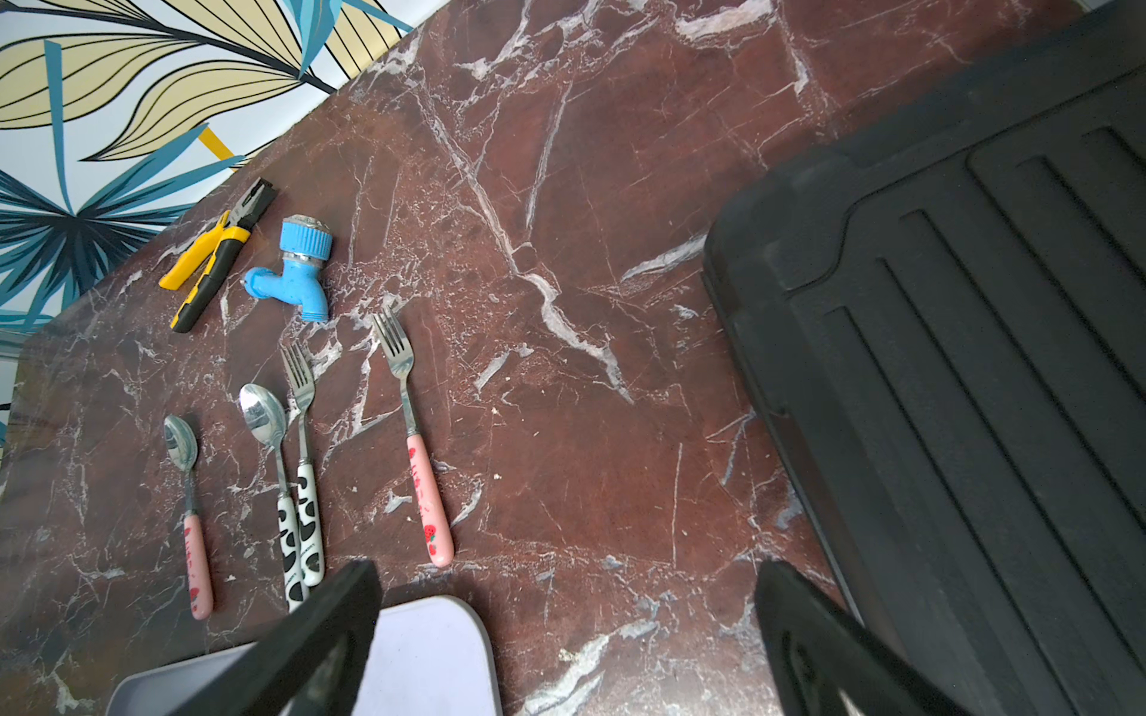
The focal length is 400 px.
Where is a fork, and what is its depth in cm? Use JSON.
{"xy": [388, 329], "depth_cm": 31.9}
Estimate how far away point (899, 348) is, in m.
0.13
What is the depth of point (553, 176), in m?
0.29
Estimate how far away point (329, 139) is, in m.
0.41
